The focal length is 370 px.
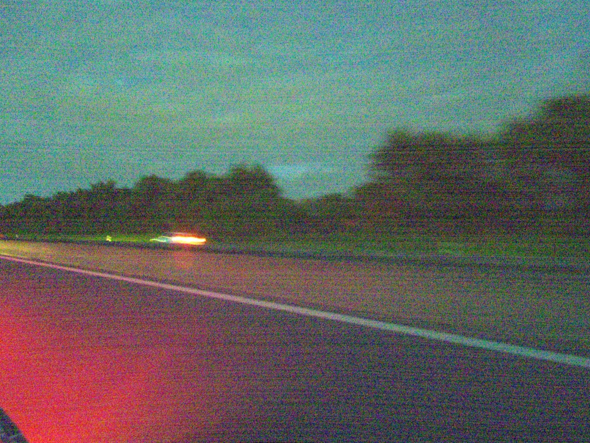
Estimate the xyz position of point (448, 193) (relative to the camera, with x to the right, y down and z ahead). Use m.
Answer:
(12.78, -2.23, 31.41)

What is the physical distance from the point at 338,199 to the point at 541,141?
54.9 ft

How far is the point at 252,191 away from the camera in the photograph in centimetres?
4214

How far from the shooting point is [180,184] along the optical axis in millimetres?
47814

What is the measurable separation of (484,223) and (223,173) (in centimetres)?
2897

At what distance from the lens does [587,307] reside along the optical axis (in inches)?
177

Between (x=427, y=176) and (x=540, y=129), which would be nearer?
(x=540, y=129)

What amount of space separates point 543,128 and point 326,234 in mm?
18779

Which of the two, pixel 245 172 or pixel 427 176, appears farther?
pixel 245 172

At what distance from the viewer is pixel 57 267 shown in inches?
545

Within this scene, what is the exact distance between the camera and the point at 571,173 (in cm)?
2623

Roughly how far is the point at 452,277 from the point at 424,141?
96.6 feet

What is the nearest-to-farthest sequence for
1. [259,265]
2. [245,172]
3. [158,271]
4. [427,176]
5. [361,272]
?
[361,272], [259,265], [158,271], [427,176], [245,172]

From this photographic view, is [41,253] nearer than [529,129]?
Yes

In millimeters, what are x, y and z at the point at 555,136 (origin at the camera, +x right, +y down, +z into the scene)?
(17009, -5383, 24934)

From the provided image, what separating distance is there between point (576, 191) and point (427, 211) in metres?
9.39

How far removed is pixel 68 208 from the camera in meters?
74.4

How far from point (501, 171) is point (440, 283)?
2445 centimetres

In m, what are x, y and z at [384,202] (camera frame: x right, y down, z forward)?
(7.89, -1.68, 33.00)

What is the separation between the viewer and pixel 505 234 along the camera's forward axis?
26.6m

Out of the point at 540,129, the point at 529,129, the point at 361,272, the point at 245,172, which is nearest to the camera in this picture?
the point at 361,272

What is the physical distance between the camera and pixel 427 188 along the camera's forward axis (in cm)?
2991

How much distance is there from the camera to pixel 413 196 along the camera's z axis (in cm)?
3006
